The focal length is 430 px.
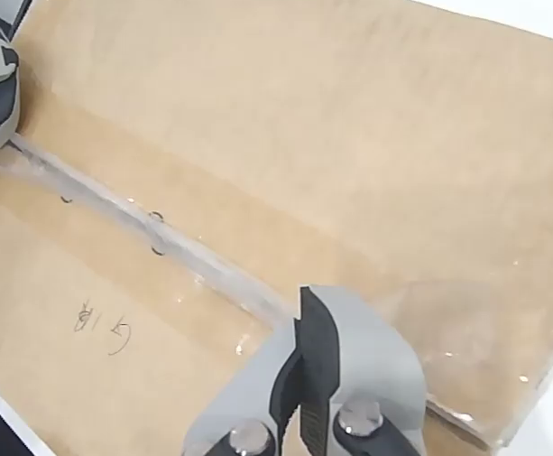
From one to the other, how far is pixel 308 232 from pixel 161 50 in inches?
4.55

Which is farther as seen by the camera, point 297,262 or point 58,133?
point 58,133

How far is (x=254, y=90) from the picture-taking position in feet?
0.596

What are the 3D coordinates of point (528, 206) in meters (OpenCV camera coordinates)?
(0.076, -0.006, 0.127)

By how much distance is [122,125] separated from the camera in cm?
21.0

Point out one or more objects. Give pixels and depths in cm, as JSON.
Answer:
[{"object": "closed cardboard box", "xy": [337, 118], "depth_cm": 16.2}]

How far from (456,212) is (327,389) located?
0.072 metres

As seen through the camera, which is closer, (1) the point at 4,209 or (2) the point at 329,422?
(2) the point at 329,422

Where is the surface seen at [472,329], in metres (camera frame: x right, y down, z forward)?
(0.058, 0.031, 0.122)

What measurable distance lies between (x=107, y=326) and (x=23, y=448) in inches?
34.09

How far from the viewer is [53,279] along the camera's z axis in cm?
21.6

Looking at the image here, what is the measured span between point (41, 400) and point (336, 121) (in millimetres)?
186

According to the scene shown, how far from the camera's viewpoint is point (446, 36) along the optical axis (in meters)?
0.149

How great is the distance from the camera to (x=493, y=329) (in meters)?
0.120

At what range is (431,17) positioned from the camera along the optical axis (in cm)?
15.4

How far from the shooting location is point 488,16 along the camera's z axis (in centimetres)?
31.2

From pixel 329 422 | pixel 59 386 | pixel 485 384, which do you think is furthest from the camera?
pixel 59 386

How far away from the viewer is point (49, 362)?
20.9 centimetres
